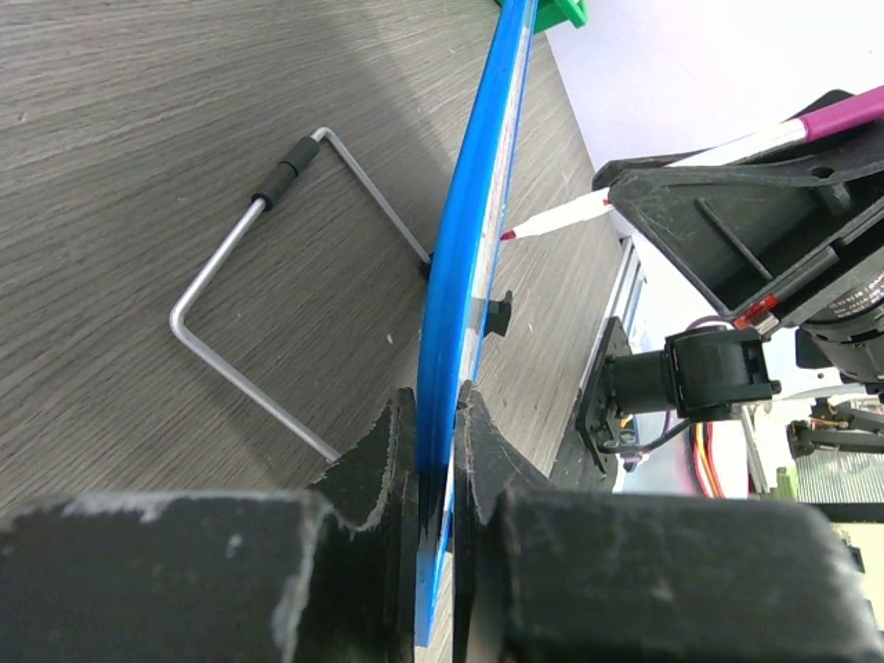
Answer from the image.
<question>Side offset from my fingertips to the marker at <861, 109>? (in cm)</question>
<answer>Right 17.2 centimeters</answer>
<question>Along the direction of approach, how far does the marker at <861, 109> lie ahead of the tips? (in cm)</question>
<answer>Roughly 12.4 centimeters</answer>
